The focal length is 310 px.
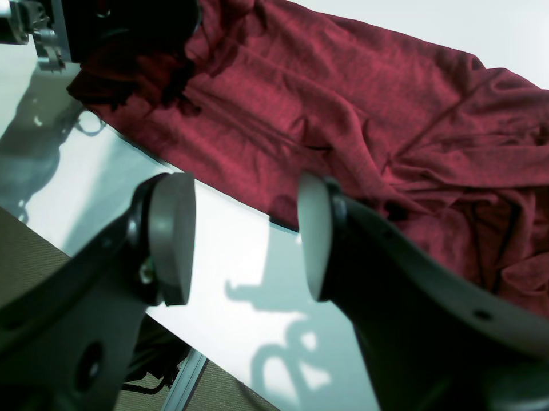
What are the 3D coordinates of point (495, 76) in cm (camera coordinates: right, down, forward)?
(16.5, -9.7, 25.1)

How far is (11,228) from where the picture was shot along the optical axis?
1.161 meters

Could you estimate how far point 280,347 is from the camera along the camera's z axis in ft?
0.810

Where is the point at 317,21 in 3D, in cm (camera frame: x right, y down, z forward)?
(3.7, -15.9, 27.6)

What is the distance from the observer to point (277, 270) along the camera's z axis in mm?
256

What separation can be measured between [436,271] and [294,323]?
199 millimetres

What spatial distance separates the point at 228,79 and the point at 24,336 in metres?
0.261

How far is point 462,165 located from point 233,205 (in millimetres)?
176

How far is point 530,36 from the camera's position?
0.273 m

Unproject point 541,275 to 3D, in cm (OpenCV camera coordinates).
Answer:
(17.8, 4.8, 22.7)

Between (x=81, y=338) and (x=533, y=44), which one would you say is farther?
(x=533, y=44)

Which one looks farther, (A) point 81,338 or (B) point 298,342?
(B) point 298,342

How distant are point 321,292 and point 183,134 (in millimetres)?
221

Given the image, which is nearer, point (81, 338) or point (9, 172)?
point (81, 338)

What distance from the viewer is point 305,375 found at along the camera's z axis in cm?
24.3

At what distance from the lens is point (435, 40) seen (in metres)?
0.278

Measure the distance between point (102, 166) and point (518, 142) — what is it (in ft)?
1.122

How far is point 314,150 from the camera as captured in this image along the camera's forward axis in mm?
261

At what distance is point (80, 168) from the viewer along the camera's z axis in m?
0.286

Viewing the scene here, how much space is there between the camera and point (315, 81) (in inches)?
10.37

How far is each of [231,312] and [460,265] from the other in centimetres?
17.5
